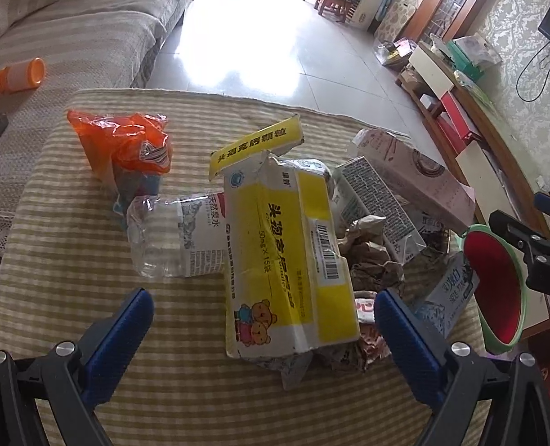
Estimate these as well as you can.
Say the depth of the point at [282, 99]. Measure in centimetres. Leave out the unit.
117.4
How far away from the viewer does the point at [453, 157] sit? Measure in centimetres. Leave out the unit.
129.4
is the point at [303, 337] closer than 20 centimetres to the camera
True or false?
True.
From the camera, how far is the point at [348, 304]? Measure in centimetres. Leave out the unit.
16.1
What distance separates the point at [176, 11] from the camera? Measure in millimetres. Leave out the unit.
846
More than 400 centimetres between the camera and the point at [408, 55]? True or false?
False.
